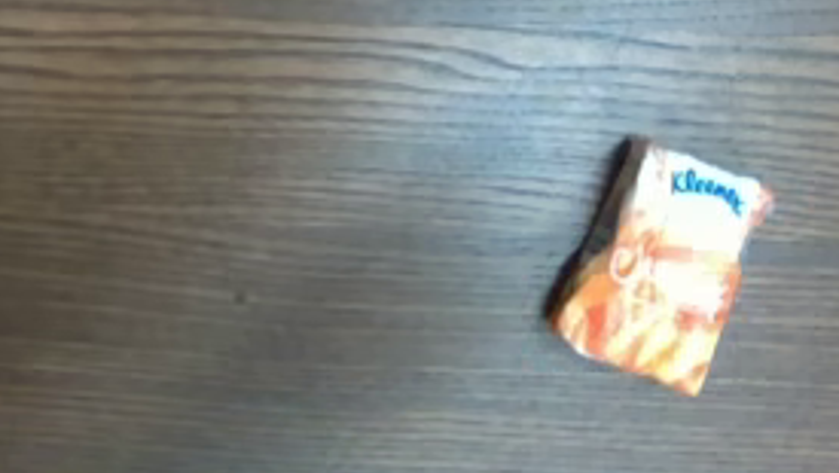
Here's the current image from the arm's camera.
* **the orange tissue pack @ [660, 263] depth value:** 32 centimeters.
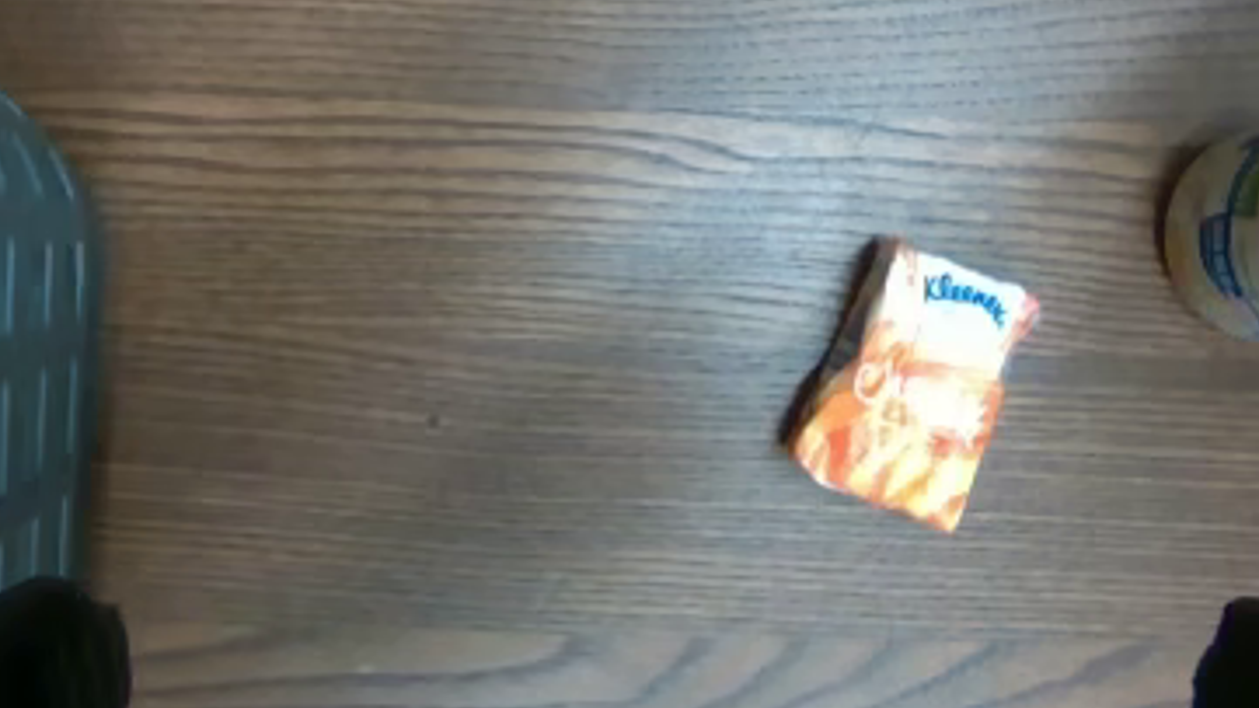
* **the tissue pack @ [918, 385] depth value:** 32 centimeters.
